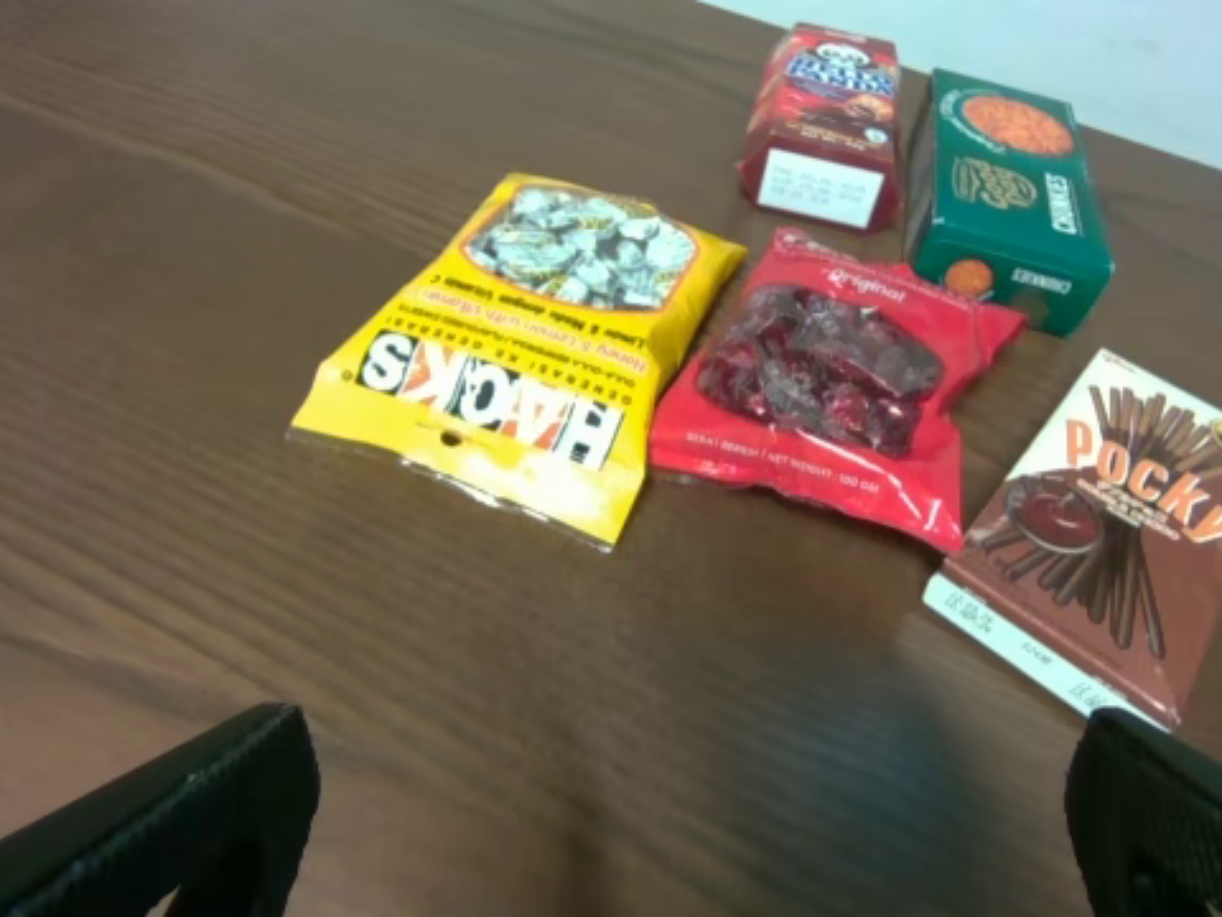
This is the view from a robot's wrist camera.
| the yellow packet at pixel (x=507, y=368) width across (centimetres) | 9.8 |
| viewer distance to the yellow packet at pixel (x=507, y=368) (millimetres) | 273 |
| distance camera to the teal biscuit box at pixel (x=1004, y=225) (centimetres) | 34.9 |
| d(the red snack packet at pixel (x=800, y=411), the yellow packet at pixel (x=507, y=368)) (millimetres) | 98 |
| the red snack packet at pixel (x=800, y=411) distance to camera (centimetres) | 27.4 |
